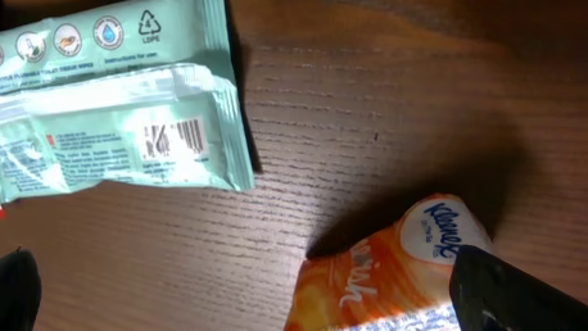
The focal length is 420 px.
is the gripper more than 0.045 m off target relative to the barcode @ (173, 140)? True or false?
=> false
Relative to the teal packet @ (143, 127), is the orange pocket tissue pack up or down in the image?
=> down
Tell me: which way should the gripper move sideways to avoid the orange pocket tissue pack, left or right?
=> left
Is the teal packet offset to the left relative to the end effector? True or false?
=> true
